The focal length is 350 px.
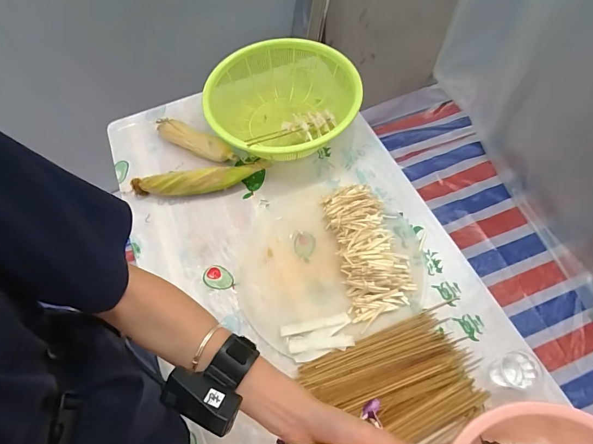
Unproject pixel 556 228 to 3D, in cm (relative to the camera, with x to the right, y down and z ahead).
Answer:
(102.5, 2.7, 139.2)

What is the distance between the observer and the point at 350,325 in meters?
0.592

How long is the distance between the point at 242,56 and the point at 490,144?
1.264m

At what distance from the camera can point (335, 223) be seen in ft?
2.156

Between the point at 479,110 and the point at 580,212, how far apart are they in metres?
0.614

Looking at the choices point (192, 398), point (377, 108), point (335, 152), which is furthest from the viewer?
point (377, 108)

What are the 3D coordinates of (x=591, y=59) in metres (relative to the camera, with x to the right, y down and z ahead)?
(1.053, -0.581, 1.275)

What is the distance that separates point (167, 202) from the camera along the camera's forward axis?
718 millimetres

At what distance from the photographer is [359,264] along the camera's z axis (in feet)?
1.994

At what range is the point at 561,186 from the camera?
1.392 meters

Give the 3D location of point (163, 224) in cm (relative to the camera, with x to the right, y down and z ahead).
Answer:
(-27.0, 0.6, 69.7)

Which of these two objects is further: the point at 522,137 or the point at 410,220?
the point at 522,137

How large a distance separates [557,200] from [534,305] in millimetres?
445

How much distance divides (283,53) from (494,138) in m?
1.188

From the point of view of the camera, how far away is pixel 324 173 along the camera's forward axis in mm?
744

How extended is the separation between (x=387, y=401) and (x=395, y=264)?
220 mm

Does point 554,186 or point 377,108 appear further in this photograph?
point 377,108

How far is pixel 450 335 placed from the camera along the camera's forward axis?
58.3 cm

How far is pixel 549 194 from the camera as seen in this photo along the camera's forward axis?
55.85 inches

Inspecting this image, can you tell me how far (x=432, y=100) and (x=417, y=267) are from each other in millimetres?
1416

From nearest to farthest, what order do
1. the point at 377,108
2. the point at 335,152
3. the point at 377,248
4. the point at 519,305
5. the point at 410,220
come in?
the point at 377,248, the point at 410,220, the point at 335,152, the point at 519,305, the point at 377,108

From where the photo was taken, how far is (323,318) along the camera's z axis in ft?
1.961

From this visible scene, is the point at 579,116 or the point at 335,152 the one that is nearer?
the point at 335,152
